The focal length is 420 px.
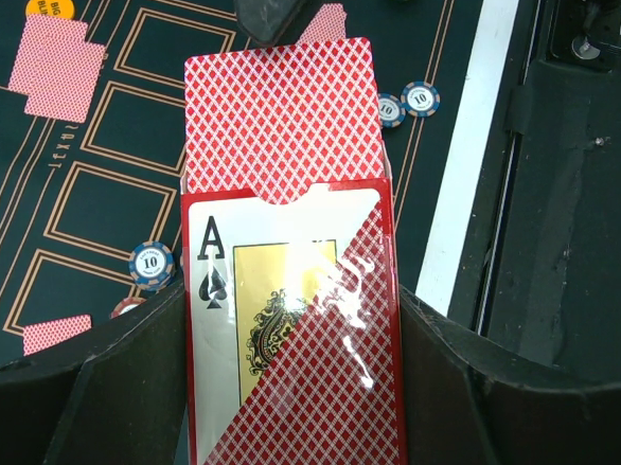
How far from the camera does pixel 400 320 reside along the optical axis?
4.74 inches

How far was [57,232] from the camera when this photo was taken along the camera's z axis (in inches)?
15.46

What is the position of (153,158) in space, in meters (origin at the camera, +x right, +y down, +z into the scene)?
(-0.155, -0.073, 0.412)

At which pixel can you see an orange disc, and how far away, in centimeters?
(51, 3), 44.4 centimeters

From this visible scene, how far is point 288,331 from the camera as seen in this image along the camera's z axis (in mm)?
120

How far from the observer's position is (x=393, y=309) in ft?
0.40

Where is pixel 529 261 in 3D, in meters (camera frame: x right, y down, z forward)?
(0.211, 0.028, 0.400)

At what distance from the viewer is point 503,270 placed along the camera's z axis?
39.8 centimetres

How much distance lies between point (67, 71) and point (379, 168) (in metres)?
0.43

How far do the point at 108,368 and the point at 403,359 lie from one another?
5.3 cm

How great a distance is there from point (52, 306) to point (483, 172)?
0.43 metres

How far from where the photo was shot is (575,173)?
1.379 ft

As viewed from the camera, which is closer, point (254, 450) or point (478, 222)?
point (254, 450)

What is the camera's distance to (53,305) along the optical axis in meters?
0.38

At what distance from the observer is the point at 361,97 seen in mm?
134

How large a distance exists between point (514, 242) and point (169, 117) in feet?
1.20

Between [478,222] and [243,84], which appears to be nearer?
[243,84]

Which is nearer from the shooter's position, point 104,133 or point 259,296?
point 259,296
